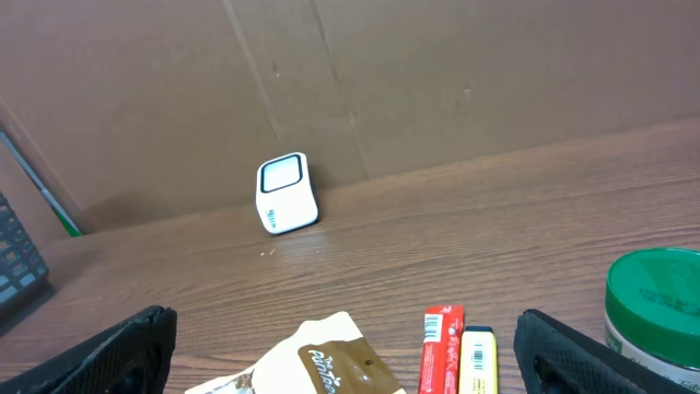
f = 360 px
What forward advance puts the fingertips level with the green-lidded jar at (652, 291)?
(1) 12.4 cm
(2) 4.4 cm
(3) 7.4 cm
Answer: (3) 7.4 cm
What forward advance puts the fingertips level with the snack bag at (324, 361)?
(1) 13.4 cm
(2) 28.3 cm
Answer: (1) 13.4 cm
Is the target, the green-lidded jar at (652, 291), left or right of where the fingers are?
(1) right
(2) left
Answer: (1) right
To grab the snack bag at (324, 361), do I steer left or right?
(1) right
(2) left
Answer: (2) left
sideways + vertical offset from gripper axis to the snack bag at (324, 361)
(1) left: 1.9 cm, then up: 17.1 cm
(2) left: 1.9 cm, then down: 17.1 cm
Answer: (2) left: 1.9 cm, then down: 17.1 cm
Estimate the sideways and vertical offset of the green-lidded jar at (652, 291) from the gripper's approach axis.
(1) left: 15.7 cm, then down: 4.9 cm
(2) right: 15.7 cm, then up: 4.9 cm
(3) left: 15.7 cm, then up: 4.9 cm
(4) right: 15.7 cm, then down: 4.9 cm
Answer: (4) right: 15.7 cm, then down: 4.9 cm
